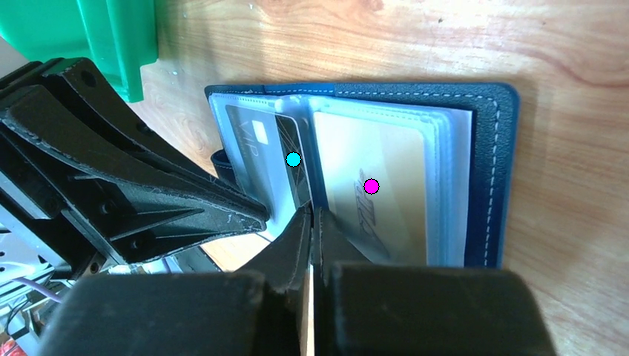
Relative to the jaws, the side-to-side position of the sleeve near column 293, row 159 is 2mm to the left.
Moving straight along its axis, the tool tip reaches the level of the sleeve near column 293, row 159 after 14mm.
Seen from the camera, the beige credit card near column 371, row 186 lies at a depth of 112mm.
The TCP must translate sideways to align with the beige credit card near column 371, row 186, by 27mm to the right.
